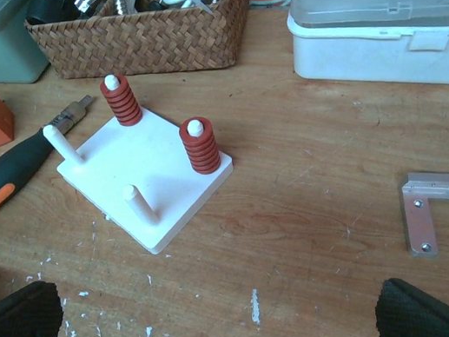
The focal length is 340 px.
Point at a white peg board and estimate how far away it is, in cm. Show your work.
Position in the image: (149, 177)
Endpoints: (93, 203), (165, 119)
Apparent size = sqrt((165 - 93)^2 + (203 - 119)^2) = 111 px
Real size ≈ 12.1 cm
Depth = focal length * real size / apparent size = 340 * 12.1 / 111 = 37.1 cm
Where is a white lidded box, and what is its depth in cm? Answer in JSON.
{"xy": [392, 25], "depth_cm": 31.9}
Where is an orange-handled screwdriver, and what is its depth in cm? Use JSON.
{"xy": [23, 168], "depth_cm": 37.1}
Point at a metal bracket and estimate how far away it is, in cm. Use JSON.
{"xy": [422, 208], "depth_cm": 28.7}
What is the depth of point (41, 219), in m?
0.36
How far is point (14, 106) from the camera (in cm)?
47.1
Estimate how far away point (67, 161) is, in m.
0.38
